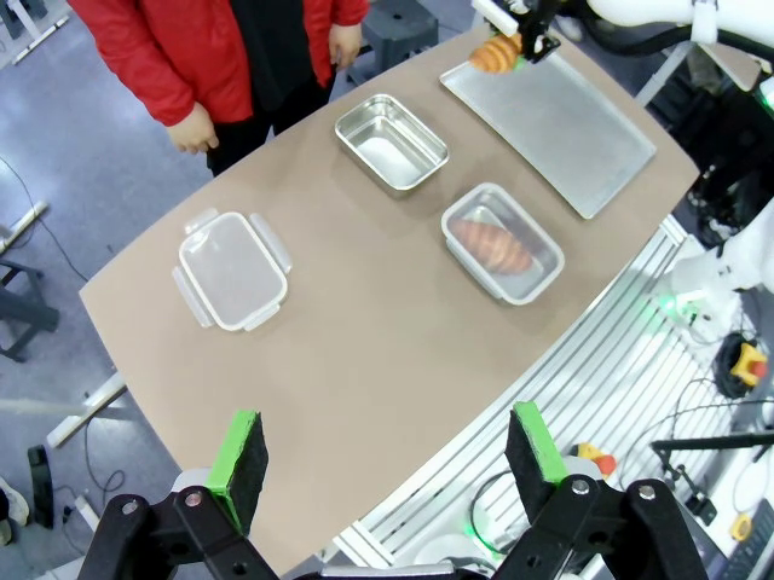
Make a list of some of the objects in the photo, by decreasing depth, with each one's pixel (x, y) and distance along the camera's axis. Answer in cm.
gray plastic stool: [393, 29]; 145.1 cm
gray plastic stool: [33, 312]; 131.5 cm
silver metal tray: [558, 121]; 80.8 cm
metal container: [380, 133]; 76.8 cm
clear plastic container: [487, 203]; 71.5 cm
clear plastic container: [232, 271]; 67.8 cm

